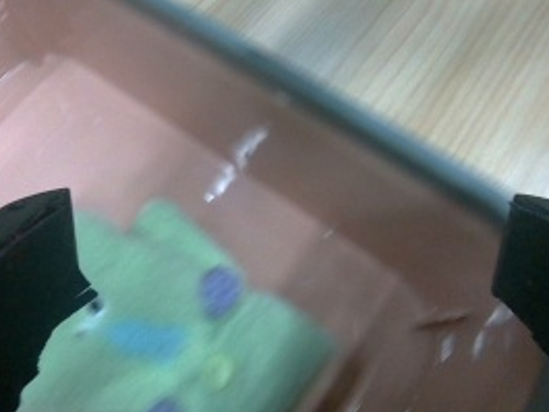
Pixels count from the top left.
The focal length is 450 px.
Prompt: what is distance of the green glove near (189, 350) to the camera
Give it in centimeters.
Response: 14.9 centimeters

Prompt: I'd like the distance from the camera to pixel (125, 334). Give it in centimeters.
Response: 14.5 centimeters

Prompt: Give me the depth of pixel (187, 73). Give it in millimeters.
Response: 159 millimeters

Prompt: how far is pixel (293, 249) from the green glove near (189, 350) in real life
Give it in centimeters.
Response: 6.9 centimeters

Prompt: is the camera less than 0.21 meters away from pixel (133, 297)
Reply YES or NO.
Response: YES

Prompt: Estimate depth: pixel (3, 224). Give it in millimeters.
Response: 70 millimeters

